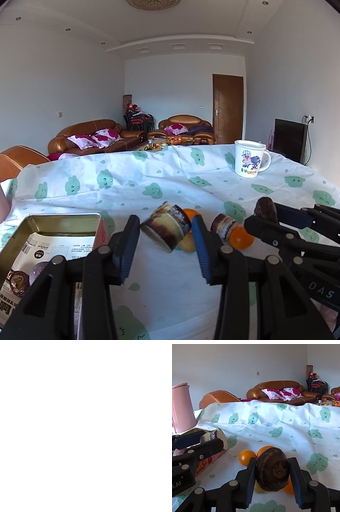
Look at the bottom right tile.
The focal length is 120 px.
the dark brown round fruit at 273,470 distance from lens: 4.0 inches
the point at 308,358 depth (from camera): 151.5 inches
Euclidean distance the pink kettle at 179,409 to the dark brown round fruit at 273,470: 20.3 inches
